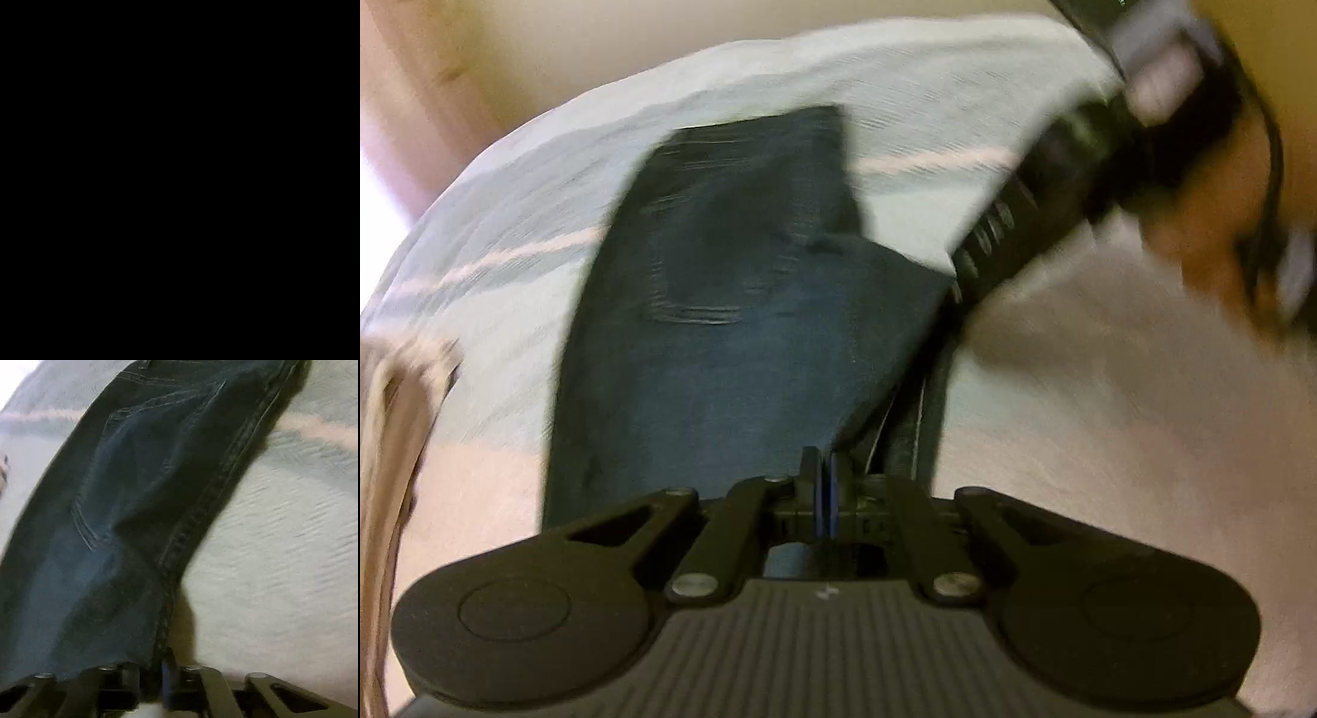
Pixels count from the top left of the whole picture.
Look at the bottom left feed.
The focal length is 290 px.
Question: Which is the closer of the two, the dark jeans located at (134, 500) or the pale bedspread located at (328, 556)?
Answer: pale bedspread

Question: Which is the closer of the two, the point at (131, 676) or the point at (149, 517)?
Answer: point at (131, 676)

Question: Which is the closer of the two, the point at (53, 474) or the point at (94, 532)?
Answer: point at (94, 532)

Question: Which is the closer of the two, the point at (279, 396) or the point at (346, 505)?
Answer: point at (346, 505)

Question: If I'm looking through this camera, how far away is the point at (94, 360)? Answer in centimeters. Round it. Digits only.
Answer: 47

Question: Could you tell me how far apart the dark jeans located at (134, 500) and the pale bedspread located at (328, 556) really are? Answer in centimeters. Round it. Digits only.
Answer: 14

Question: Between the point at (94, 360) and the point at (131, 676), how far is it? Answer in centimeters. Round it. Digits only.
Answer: 57

